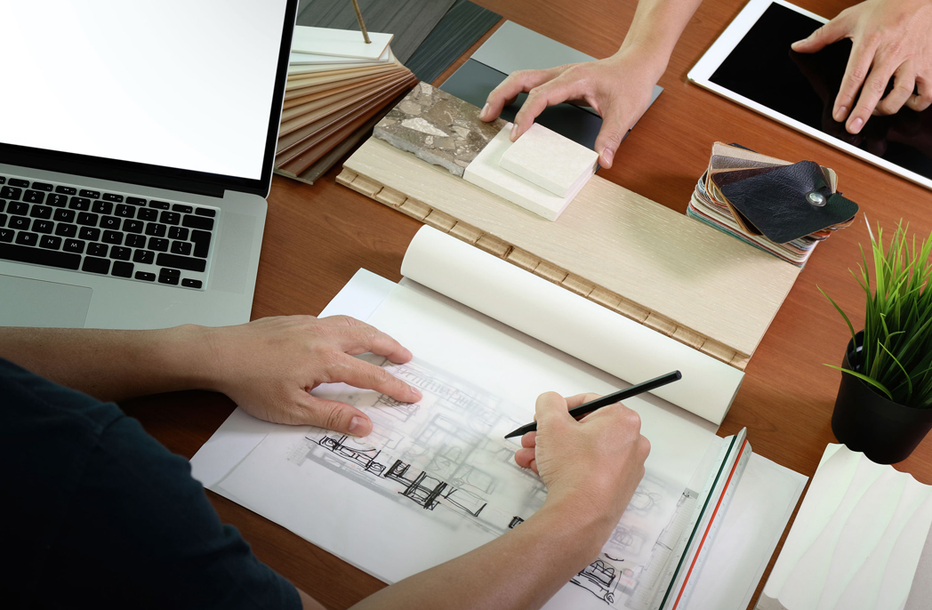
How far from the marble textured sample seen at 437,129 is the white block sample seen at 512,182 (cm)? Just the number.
9.8
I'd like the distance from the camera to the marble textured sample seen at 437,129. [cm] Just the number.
94.4
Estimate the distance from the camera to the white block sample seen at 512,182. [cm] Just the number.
90.9
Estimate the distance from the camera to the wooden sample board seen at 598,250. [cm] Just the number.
88.7
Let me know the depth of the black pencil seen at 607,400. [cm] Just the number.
75.6
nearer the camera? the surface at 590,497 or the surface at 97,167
surface at 590,497
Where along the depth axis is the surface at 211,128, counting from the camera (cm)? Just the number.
84.5
